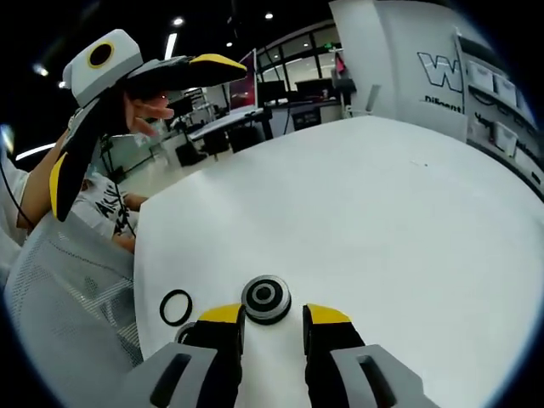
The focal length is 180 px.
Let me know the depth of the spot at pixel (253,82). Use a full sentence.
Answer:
The spot at pixel (253,82) has a depth from the camera of 47.4cm.
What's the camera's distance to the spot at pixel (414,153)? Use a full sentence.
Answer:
The spot at pixel (414,153) has a depth from the camera of 33.3cm.
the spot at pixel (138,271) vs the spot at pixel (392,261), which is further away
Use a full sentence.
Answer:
Given the spot at pixel (138,271) and the spot at pixel (392,261), the farther one from the lens is the spot at pixel (138,271).
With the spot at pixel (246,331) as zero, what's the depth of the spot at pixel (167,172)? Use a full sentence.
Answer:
Depth-wise, the spot at pixel (167,172) exceeds the spot at pixel (246,331) by 276.1cm.
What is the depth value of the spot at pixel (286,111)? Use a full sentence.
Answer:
The spot at pixel (286,111) appears at a camera distance of 165.6cm.
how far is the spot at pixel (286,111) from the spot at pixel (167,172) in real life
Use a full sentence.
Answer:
A string stretched from the spot at pixel (167,172) to the spot at pixel (286,111) would measure 250.4cm.
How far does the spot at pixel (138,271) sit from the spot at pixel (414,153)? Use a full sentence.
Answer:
The direct distance between the spot at pixel (414,153) and the spot at pixel (138,271) works out to 62.7cm.
